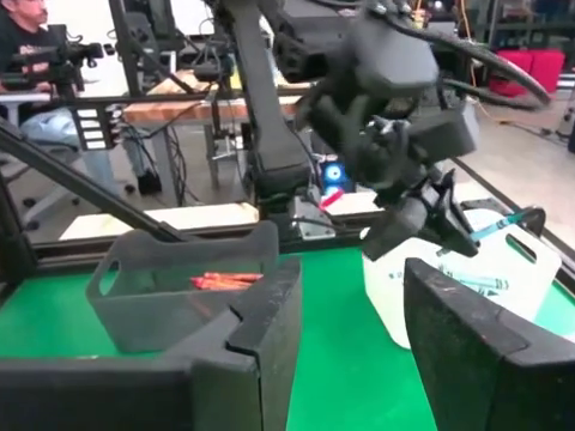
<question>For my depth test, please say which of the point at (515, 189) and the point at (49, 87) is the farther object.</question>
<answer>the point at (515, 189)</answer>
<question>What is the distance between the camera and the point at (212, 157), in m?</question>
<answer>2.785 m</answer>
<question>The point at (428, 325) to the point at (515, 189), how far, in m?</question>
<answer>2.850 m</answer>
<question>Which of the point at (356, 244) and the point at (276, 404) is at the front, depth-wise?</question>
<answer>the point at (276, 404)</answer>
